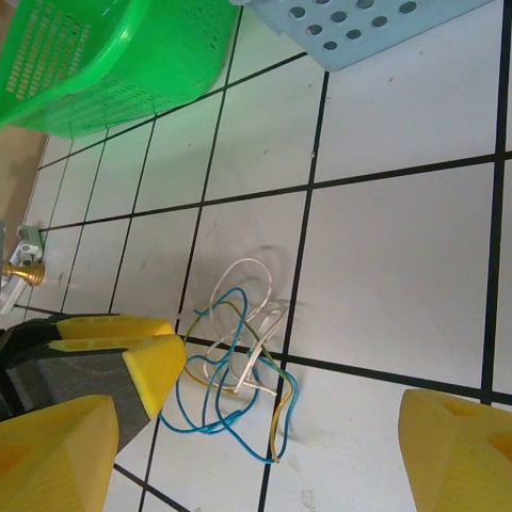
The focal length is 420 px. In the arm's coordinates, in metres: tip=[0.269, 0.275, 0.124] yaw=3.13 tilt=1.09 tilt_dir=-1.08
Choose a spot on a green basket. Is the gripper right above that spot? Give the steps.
Green basket: at (86, 66)
Going straight down, the gripper lands at: (444, 429)
Error right in the picture: about -0.150 m
Error up in the picture: about 0.231 m
Picture right, in the arm's axes = (cos(yaw), sin(yaw)) = (cos(3.13), sin(3.13)) = (-1.000, 0.012)
Picture up, in the arm's axes = (-sin(yaw), cos(yaw)) = (-0.012, -1.000)
Move = error right * picture right + error up * picture up = -0.150 * (-1.000, 0.012) + 0.231 * (-0.012, -1.000) = (0.147, -0.233) m
Target = tip + move = (0.269, 0.275) + (0.147, -0.233) = (0.416, 0.042) m
Distance to move = sqrt(0.147^2 + (-0.233)^2) = 0.275 m
Lined up (within 0.02 m)? 0.275 >= 0.02, so no
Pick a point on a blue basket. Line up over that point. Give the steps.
Blue basket: at (339, 32)
Going straight down, the gripper lands at: (444, 429)
Error right in the picture: about 0.000 m
Error up in the picture: about 0.196 m
Picture right, in the arm's axes = (cos(yaw), sin(yaw)) = (cos(3.13), sin(3.13)) = (-1.000, 0.012)
Picture up, in the arm's axes = (-sin(yaw), cos(yaw)) = (-0.012, -1.000)
Move = error right * picture right + error up * picture up = 0.000 * (-1.000, 0.012) + 0.196 * (-0.012, -1.000) = (-0.002, -0.196) m
Target = tip + move = (0.269, 0.275) + (-0.002, -0.196) = (0.267, 0.079) m
Distance to move = sqrt((-0.002)^2 + (-0.196)^2) = 0.196 m
Lined up before moving (within 0.02 m)? 0.196 >= 0.02, so no
